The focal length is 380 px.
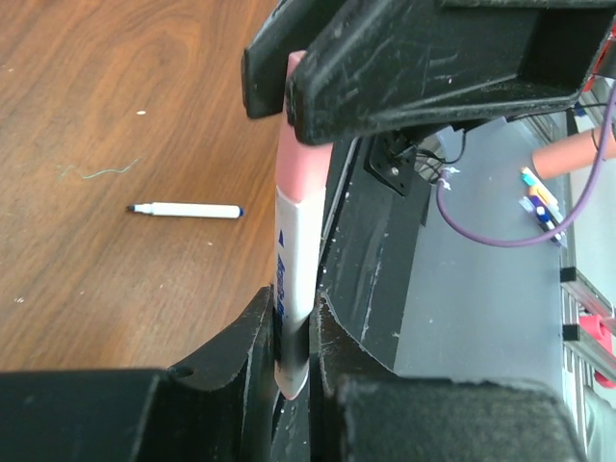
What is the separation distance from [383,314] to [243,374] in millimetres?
328

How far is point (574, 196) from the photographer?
2.803 feet

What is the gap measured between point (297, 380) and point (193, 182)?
21.0 cm

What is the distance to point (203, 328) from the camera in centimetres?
27.3

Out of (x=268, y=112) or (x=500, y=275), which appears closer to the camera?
(x=268, y=112)

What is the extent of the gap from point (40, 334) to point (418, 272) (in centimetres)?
35.5

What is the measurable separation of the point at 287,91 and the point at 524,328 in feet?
2.011

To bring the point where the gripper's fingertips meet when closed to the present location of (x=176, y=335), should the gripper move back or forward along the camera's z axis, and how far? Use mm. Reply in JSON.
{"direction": "forward", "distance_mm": 112}

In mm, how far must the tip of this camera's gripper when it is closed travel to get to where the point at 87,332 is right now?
157

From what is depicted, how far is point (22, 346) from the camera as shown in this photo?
0.680 ft

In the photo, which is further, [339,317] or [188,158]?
[339,317]

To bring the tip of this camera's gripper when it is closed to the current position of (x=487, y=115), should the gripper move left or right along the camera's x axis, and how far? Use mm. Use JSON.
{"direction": "right", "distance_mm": 50}

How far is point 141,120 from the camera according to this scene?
28.0cm

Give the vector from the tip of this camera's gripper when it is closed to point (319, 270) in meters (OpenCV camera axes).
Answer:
(0.013, 0.010, 0.205)

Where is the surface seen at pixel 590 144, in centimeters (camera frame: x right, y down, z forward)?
(50.0, -16.1, 67.0)

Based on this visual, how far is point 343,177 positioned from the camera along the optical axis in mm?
404

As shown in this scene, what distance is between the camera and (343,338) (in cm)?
9.8

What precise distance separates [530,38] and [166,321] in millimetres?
252

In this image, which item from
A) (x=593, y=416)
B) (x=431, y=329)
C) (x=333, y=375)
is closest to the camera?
(x=333, y=375)

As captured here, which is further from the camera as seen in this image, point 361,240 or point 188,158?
point 361,240

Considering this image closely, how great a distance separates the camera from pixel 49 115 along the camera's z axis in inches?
9.52

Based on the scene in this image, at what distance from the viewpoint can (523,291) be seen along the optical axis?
23.16 inches

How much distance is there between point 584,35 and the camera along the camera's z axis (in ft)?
0.288

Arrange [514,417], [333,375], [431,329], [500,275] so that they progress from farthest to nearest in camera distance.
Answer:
[500,275] > [431,329] > [333,375] > [514,417]

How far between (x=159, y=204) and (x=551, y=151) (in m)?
0.752

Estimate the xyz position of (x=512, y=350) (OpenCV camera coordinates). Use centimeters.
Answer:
(28.1, 16.5, 52.6)

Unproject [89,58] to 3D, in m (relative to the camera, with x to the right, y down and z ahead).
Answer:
(-0.161, -0.126, 0.267)
